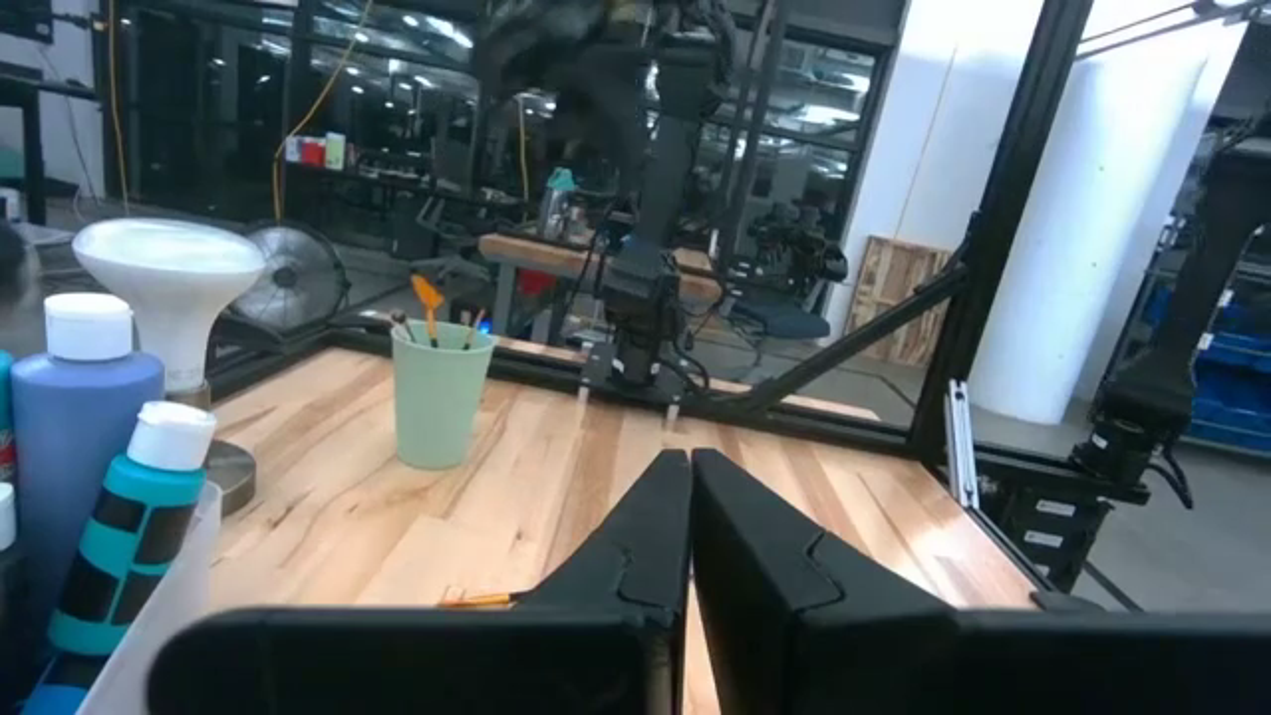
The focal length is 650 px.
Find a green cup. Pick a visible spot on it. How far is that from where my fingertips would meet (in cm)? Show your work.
Where the fingertips would meet: pixel (699, 476), depth ≈ 11.0 cm
Green cup: pixel (439, 374), depth ≈ 49.3 cm
Forward = object depth - fingertip depth = 49.3 - 11.0 = 38.3 cm
Right of the fingertips ≈ -16.3 cm
Down from the fingertips ≈ -1.1 cm
Distance = √(forward² + right² + down²) = √(38.3² + (-16.3)² + (-1.1)²) = 41.6 cm
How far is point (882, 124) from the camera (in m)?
4.35
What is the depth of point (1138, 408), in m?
0.75
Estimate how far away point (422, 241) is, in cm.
384.5
